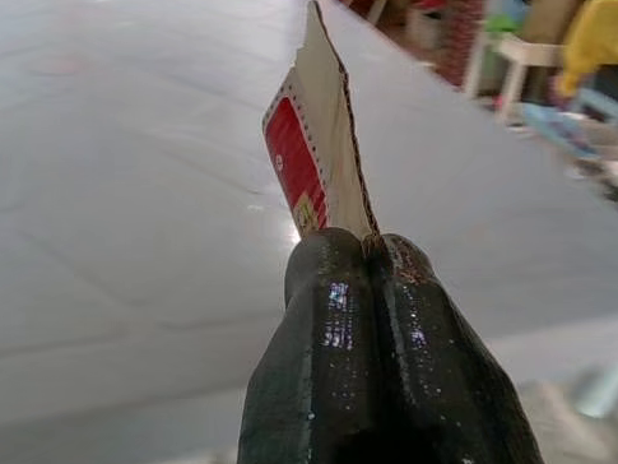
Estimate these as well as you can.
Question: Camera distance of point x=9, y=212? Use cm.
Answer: 28.0 cm.

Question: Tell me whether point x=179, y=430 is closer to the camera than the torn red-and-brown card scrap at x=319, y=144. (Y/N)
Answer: N

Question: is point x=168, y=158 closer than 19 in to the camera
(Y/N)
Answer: Y

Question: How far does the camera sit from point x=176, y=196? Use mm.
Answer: I'd estimate 305 mm.

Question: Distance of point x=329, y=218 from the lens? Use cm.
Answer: Close to 14.3 cm.

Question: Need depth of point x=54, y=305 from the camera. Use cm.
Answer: Depth: 22.5 cm.

